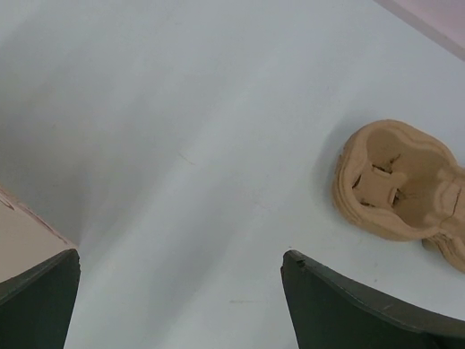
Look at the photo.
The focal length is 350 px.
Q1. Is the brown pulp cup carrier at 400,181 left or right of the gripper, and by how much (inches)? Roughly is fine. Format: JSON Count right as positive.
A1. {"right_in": 9}

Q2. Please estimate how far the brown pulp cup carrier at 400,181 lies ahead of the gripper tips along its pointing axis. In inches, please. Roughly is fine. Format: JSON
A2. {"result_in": 7}

